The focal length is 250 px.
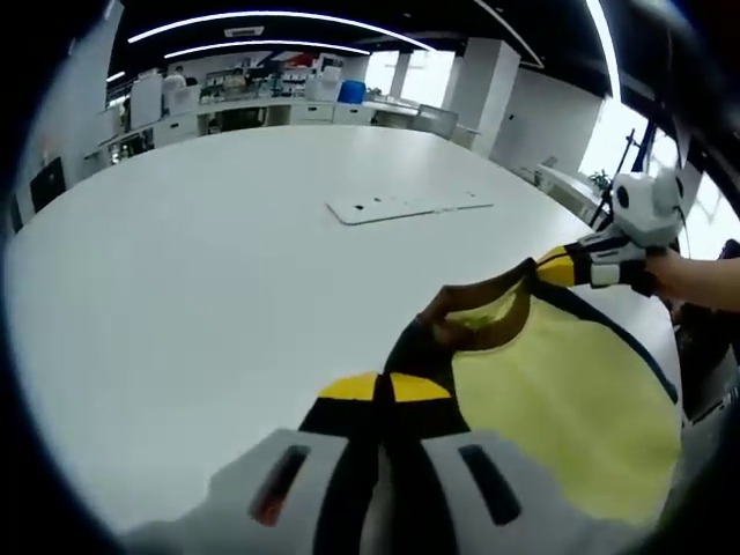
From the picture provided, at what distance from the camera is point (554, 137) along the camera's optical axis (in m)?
3.21

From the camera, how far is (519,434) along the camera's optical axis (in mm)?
105

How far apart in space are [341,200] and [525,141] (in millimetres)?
5147

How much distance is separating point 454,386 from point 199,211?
1.005 feet

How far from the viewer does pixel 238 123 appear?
206.7 cm

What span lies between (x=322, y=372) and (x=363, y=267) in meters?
0.10

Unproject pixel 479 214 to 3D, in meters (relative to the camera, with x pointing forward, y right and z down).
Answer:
(0.345, 0.150, -0.086)

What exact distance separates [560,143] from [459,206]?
15.978ft

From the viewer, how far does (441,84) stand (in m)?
4.19

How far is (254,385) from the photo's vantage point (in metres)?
0.11

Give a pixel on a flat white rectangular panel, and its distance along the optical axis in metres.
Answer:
(411, 206), 0.307 metres

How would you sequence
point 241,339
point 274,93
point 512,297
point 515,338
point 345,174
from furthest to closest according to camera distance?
point 274,93
point 345,174
point 512,297
point 515,338
point 241,339

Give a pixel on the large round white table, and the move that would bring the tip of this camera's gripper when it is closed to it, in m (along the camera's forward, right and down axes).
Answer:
[174, 289], offset (0.016, -0.160, -0.035)

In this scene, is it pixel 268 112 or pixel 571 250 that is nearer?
pixel 571 250

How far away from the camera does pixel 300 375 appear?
0.407ft

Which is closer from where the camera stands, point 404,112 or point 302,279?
point 302,279

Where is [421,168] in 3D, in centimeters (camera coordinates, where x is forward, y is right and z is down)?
(45.8, 8.2, -20.7)

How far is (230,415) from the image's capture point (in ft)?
0.31

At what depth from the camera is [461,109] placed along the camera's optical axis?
3.40m
